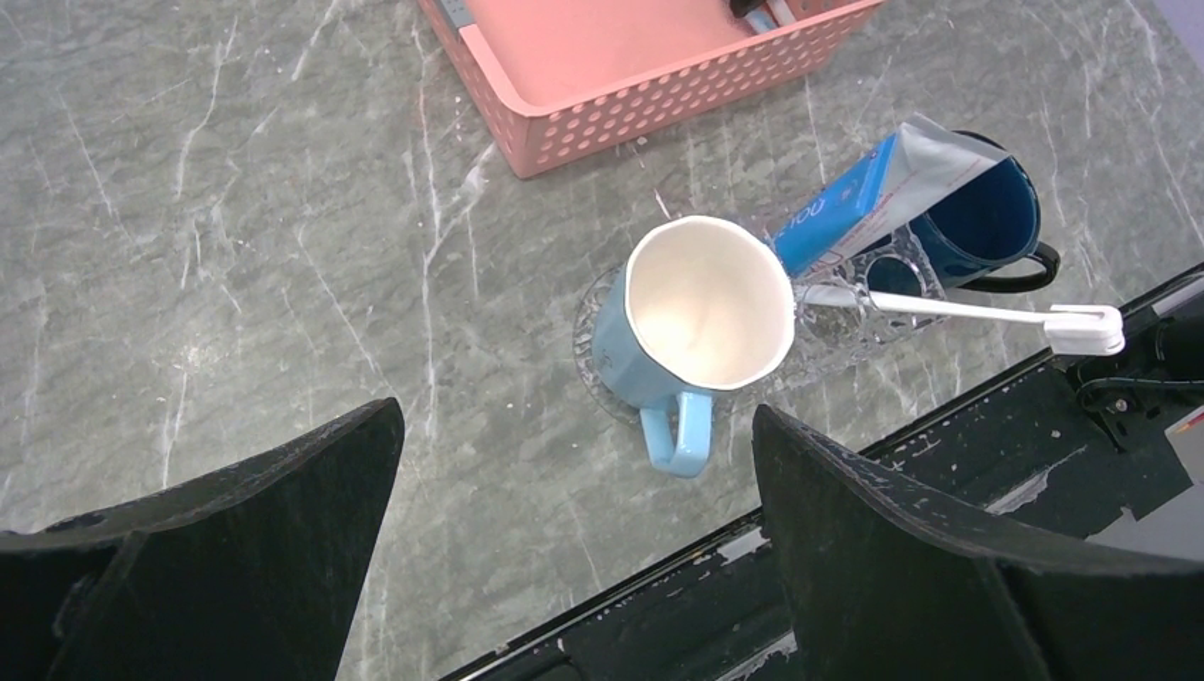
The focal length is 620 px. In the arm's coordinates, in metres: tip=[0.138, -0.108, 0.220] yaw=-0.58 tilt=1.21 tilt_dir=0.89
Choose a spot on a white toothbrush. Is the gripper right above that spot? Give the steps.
White toothbrush: at (1085, 327)
Spot straight below the gripper: (499, 486)
Error right in the image ≈ 0.249 m
Error up in the image ≈ 0.065 m
Image right, in the arm's axes = (cos(yaw), sin(yaw)) = (cos(-0.58), sin(-0.58)) = (0.836, -0.548)
Image up, in the arm's axes = (-sin(yaw), cos(yaw)) = (0.548, 0.836)
Move = error right · image right + error up · image up = 0.249 · (0.836, -0.548) + 0.065 · (0.548, 0.836) = (0.244, -0.082) m
Goal = tip + move = (0.138, -0.108) + (0.244, -0.082) = (0.382, -0.190) m
Length of the move = √(0.244² + (-0.082)²) = 0.257 m
Lined up (within 0.02 m)? 0.257 ≥ 0.02, so no
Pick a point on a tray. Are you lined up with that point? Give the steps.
Tray: at (587, 71)
Spot straight below the gripper: (499, 486)
Error right in the image ≈ 0.044 m
Error up in the image ≈ 0.288 m
Image right, in the arm's axes = (cos(yaw), sin(yaw)) = (cos(-0.58), sin(-0.58)) = (0.836, -0.548)
Image up, in the arm's axes = (-sin(yaw), cos(yaw)) = (0.548, 0.836)
Move = error right · image right + error up · image up = 0.044 · (0.836, -0.548) + 0.288 · (0.548, 0.836) = (0.195, 0.217) m
Goal = tip + move = (0.138, -0.108) + (0.195, 0.217) = (0.333, 0.109) m
Length of the move = √(0.195² + 0.217²) = 0.292 m
Lined up (within 0.02 m)? 0.292 ≥ 0.02, so no
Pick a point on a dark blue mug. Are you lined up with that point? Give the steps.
Dark blue mug: at (976, 230)
Spot straight below the gripper: (499, 486)
Error right in the image ≈ 0.304 m
Error up in the image ≈ 0.171 m
Image right, in the arm's axes = (cos(yaw), sin(yaw)) = (cos(-0.58), sin(-0.58)) = (0.836, -0.548)
Image up, in the arm's axes = (-sin(yaw), cos(yaw)) = (0.548, 0.836)
Move = error right · image right + error up · image up = 0.304 · (0.836, -0.548) + 0.171 · (0.548, 0.836) = (0.348, -0.024) m
Goal = tip + move = (0.138, -0.108) + (0.348, -0.024) = (0.486, -0.132) m
Length of the move = √(0.348² + (-0.024)²) = 0.349 m
Lined up (within 0.02 m)? 0.349 ≥ 0.02, so no
